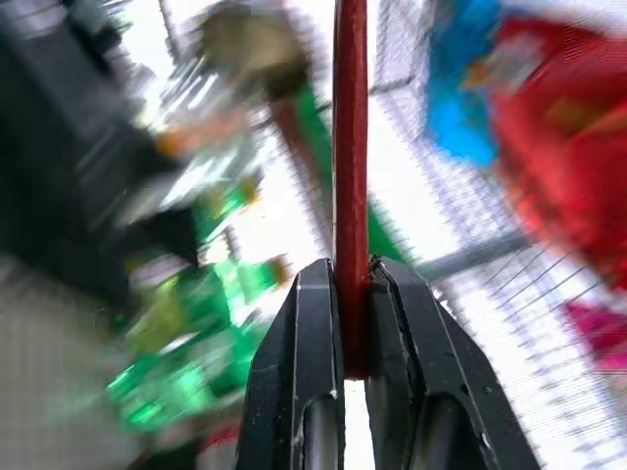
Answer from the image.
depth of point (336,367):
6.3cm.
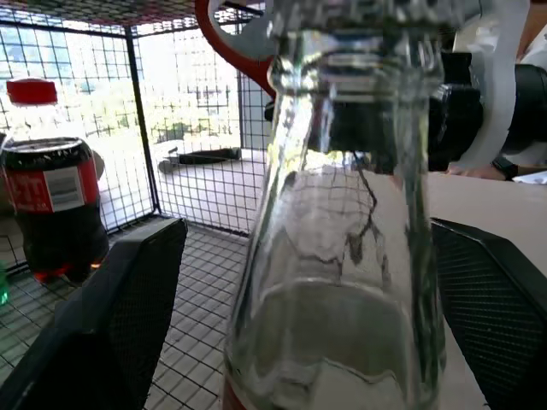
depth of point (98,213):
26.9cm.
